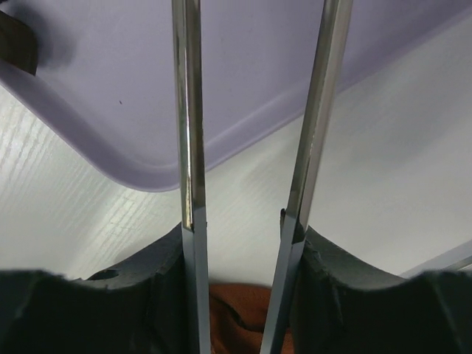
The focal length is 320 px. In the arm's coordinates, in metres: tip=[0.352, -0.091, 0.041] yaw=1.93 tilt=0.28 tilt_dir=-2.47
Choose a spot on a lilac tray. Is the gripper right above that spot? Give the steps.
Lilac tray: pixel (99, 94)
Where the gripper would land: (248, 174)
Offset right in the image ≈ -0.073 m
Offset up in the image ≈ 0.044 m
Image right, in the arm's axes = (cos(yaw), sin(yaw)) = (cos(1.93), sin(1.93)) = (-0.352, 0.936)
Image up, in the arm's axes = (-sin(yaw), cos(yaw)) = (-0.936, -0.352)
Move = offset right × image right + offset up × image up = -0.073 × (-0.352, 0.936) + 0.044 × (-0.936, -0.352) = (-0.015, -0.084) m
Goal = tip + move = (0.352, -0.091) + (-0.015, -0.084) = (0.337, -0.175) m
Length of the move = √((-0.015)² + (-0.084)²) = 0.085 m
Lined up (within 0.02 m)? 0.085 ≥ 0.02, so no
